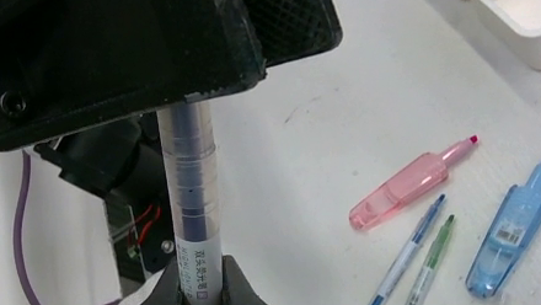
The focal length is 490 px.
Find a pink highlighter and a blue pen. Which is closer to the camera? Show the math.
Pink highlighter: at (424, 174), depth: about 37.8 cm
Blue pen: at (525, 207), depth: about 33.0 cm
Compare the depths: 33.0 < 37.8
Closer to the camera: blue pen
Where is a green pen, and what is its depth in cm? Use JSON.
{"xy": [421, 287], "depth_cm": 35.3}
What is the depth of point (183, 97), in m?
0.081
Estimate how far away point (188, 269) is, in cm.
10.8
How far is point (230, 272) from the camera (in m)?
0.122
